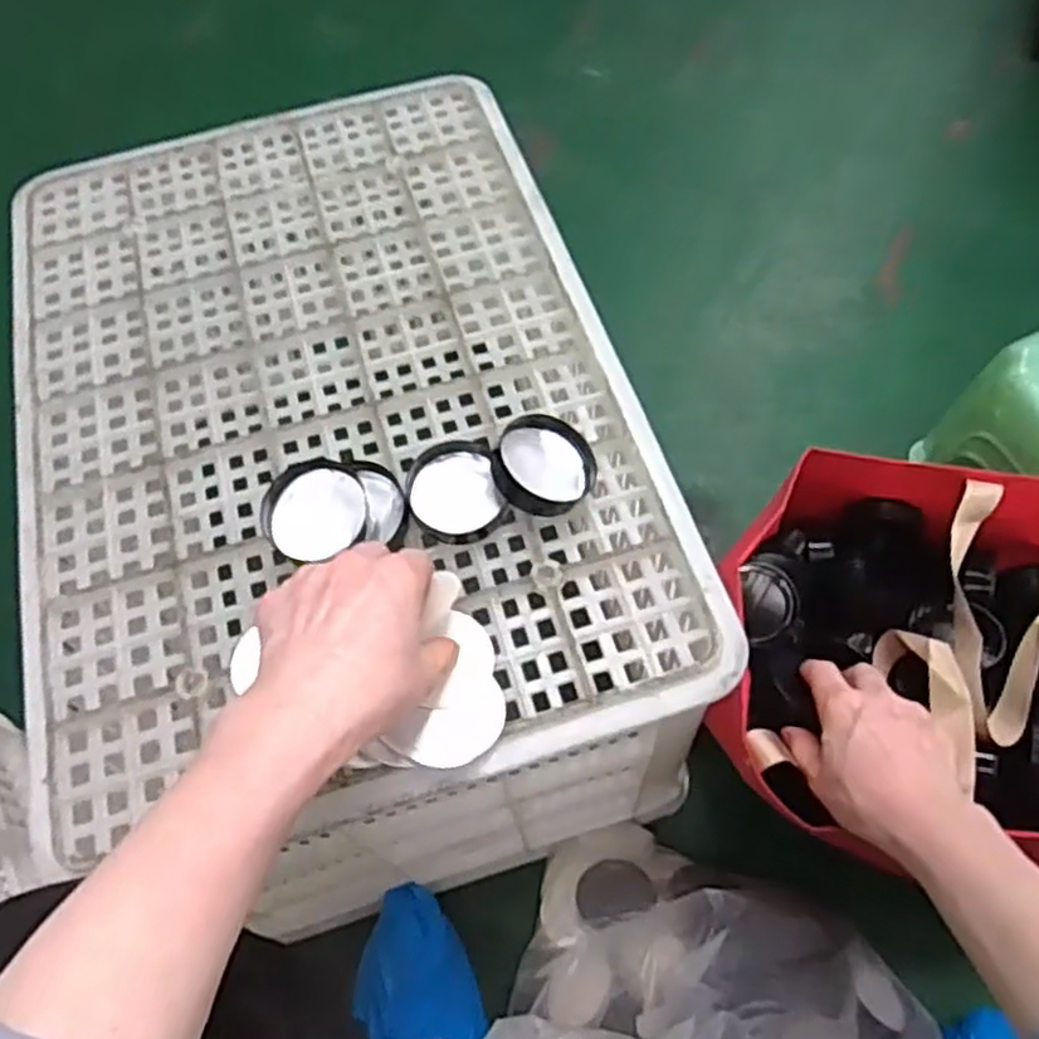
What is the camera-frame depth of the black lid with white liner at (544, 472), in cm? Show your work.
Edges: (492, 466), (597, 466)
Real span across the view ~ 6.8 cm
Span in pixels = 597 - 492 = 105 px
Focal length ~ 860 px
Distance = focal length * real span / span in pixels = 860 * 6.8 / 105 = 55.7 cm
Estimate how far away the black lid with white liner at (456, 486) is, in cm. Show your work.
Edges: (456, 441), (456, 544)
Real span across the view ~ 6.7 cm
Span in pixels = 544 - 441 = 103 px
Distance = focal length * real span / span in pixels = 860 * 6.7 / 103 = 55.9 cm
